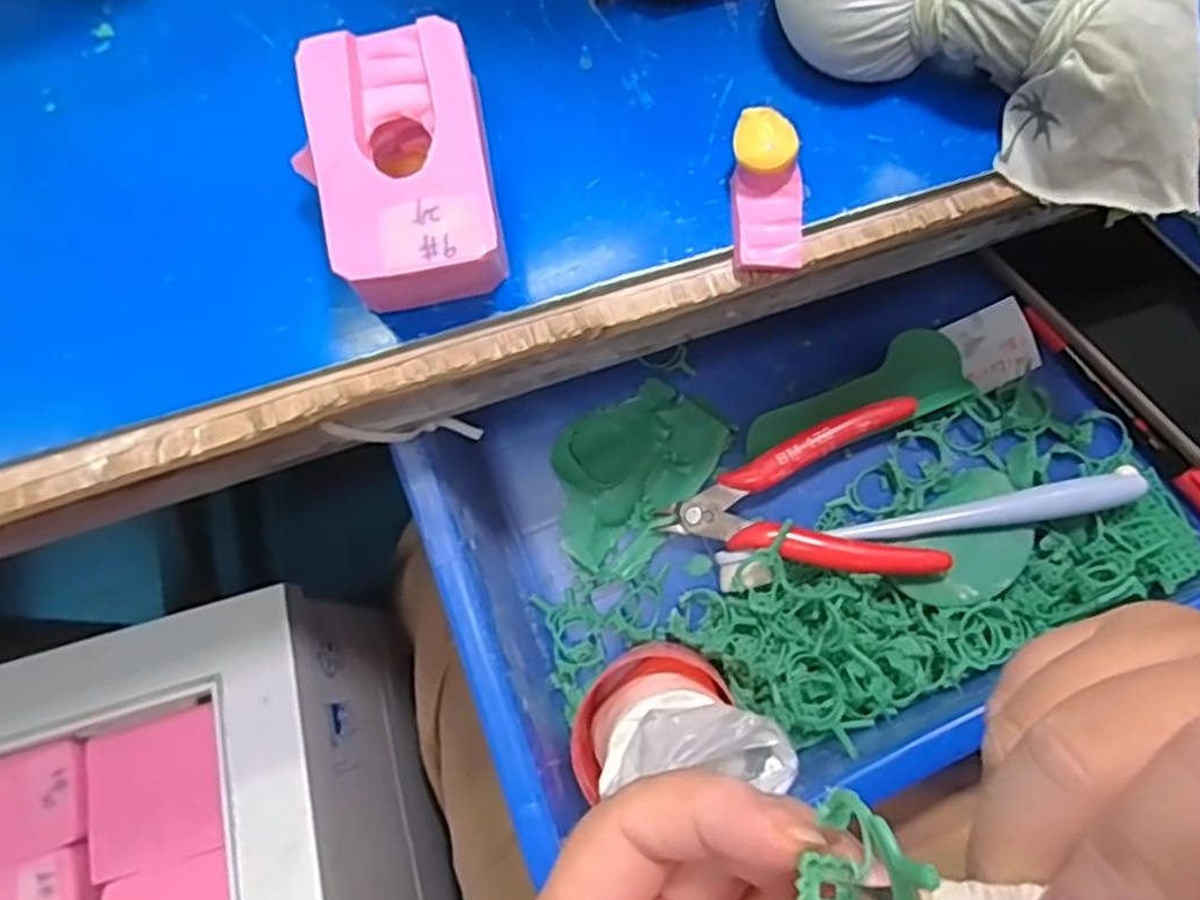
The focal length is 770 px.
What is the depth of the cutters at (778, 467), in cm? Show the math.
Opposite edges: (671, 527), (951, 566)
Real size across the view ≈ 12.5 cm
Size in pixels = √((951 − 671)² + (566 − 527)²) = 283 px
Distance from the camera = focal length × real size ÷ size in pixels = 770 × 12.5 ÷ 283 = 34.0 cm
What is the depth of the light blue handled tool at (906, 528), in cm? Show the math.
Opposite edges: (719, 574), (1145, 482)
Real size across the view ≈ 18.8 cm
Size in pixels = √((1145 − 719)² + (574 − 482)²) = 436 px
Distance from the camera = focal length × real size ÷ size in pixels = 770 × 18.8 ÷ 436 = 33.2 cm
